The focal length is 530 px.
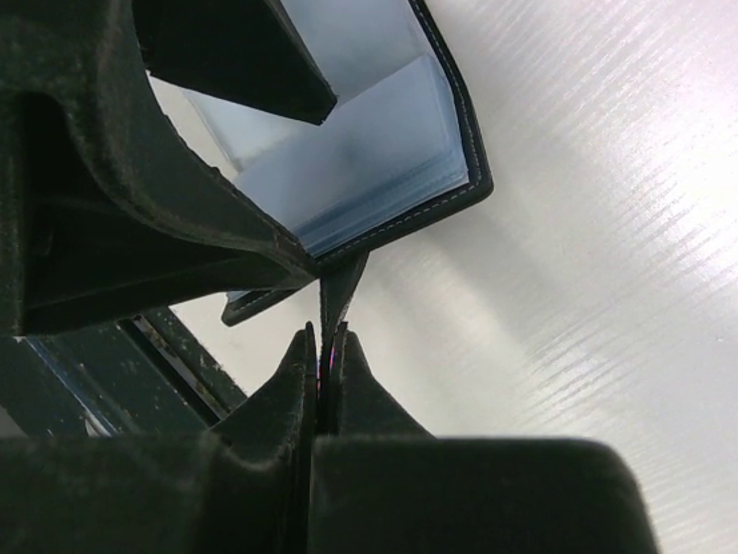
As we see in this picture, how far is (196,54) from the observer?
15.0cm

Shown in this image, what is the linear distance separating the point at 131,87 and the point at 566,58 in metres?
0.17

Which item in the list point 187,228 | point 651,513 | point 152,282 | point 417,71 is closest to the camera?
point 187,228

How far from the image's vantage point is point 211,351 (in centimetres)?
26.8

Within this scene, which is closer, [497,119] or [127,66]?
[127,66]

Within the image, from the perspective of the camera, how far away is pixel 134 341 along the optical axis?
11.31 inches

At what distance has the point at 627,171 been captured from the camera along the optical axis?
189mm

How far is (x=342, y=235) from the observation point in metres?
0.16

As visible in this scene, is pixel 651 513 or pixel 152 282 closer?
pixel 152 282

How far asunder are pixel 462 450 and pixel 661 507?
0.24 meters

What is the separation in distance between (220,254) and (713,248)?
0.17 meters

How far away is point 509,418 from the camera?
0.754 feet

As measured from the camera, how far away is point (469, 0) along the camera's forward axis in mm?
188

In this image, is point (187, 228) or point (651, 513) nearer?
point (187, 228)

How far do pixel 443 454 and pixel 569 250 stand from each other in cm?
18.4

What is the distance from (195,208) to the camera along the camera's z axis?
9.1 centimetres

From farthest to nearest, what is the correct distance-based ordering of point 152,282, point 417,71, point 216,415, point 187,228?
point 216,415
point 417,71
point 152,282
point 187,228

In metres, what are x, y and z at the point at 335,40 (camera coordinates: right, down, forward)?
(-0.013, -0.090, 0.197)

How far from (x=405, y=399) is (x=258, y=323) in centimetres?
7.9

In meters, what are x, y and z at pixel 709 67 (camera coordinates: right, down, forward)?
(0.112, -0.069, 0.173)

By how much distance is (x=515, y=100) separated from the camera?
193mm

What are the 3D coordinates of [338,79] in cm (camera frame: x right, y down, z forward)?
(-1.2, -7.6, 20.1)

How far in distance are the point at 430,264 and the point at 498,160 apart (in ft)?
0.16
